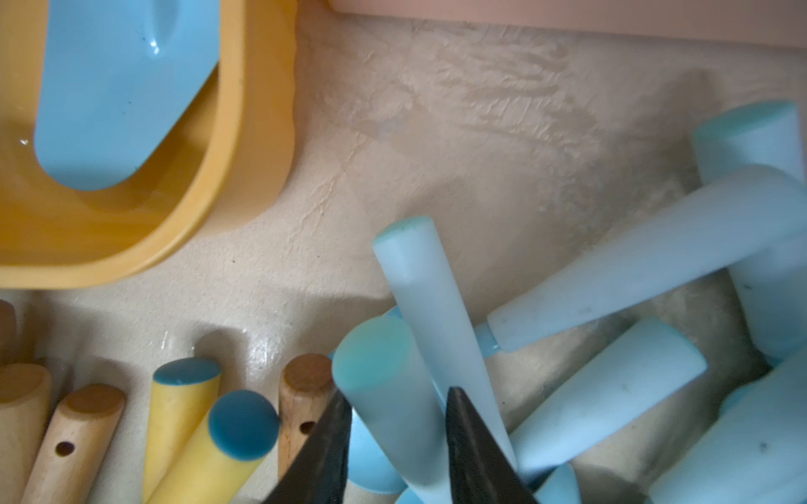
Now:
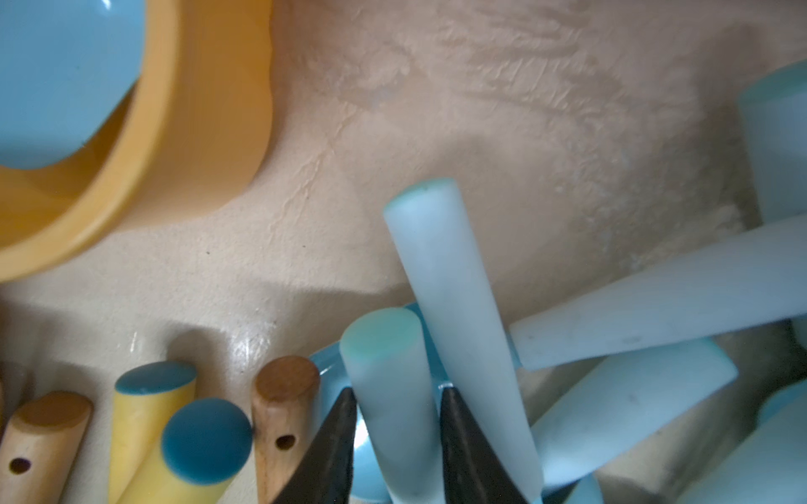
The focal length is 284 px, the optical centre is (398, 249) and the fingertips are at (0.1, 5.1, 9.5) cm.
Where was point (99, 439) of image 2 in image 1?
[130, 428]
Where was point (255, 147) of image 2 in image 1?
[281, 173]
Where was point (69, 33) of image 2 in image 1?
[130, 72]
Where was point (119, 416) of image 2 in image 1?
[156, 404]
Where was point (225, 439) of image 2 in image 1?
[258, 422]
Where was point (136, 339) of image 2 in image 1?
[167, 337]
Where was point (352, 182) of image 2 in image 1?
[361, 200]
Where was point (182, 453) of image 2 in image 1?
[225, 432]
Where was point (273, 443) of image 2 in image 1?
[297, 428]
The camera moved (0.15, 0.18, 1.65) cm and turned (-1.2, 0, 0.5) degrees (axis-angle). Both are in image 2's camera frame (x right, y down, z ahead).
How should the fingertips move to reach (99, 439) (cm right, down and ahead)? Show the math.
In image 1: (130, 428)
Lens distortion: small
Corrected for the turn = (130, 428) rotated by (1.2, 0, -0.5) degrees = (135, 422)
Shift in x = 135 - 99 = 36 px
Pixels from centre = 135 - 398 = -263 px
Depth = (focal length · move right - pixels from centre · move ahead) / shift = (284 · 0.15 - (-263) · 1.65) / 36 = (42.6 - (-433.95)) / 36 = 476.55 / 36 = 13.2 cm
Right of the camera ≈ -14.0 cm
Down from the camera ≈ 8.3 cm
Offset = (right, down, depth) - fingertips = (-14.0, 8.3, 13.2) - (0.1, 5.1, 9.5) = (-14.1, 3.2, 3.7) cm
Between the fingers? no
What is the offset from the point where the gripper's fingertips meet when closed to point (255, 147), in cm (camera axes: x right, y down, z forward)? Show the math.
In image 1: (281, 173)
Lens distortion: small
Corrected for the turn = (281, 173) rotated by (1.2, 0, -0.5) degrees = (280, 168)
Shift in x = 280 - 255 = 25 px
Pixels from centre = 280 - 398 = -118 px
Depth = (focal length · move right - pixels from centre · move ahead) / shift = (284 · 0.15 - (-118) · 1.65) / 25 = (42.6 - (-194.7)) / 25 = 237.3 / 25 = 9.5 cm
Right of the camera ≈ -4.8 cm
Down from the camera ≈ -3.2 cm
Offset = (right, down, depth) - fingertips = (-4.8, -3.2, 9.5) - (0.1, 5.1, 9.5) = (-4.9, -8.3, 0.0) cm
Between the fingers? no
